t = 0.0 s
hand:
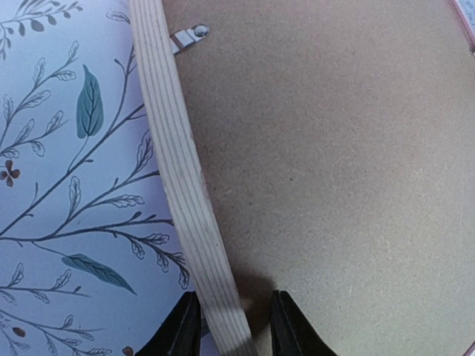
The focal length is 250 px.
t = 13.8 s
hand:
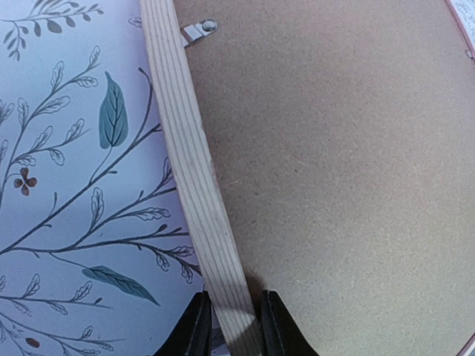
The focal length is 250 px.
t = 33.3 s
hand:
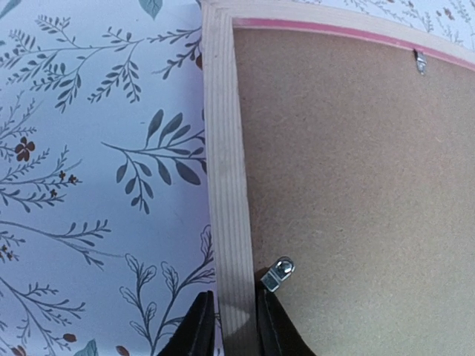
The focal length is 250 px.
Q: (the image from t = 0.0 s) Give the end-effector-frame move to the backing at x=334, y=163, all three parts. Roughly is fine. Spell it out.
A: four centimetres right / five centimetres up / three centimetres forward
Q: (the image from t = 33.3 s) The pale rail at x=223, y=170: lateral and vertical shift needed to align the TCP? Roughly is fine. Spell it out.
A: one centimetre left / four centimetres up
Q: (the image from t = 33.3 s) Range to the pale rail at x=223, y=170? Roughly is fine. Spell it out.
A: ten centimetres
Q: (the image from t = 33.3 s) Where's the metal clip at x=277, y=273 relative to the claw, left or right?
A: right
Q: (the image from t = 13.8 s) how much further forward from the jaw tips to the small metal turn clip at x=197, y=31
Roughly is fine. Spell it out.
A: six centimetres
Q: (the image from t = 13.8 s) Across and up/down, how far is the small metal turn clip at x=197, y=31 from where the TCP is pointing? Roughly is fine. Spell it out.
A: two centimetres left / ten centimetres up
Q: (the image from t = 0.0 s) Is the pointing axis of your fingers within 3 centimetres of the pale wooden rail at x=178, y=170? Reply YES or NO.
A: NO
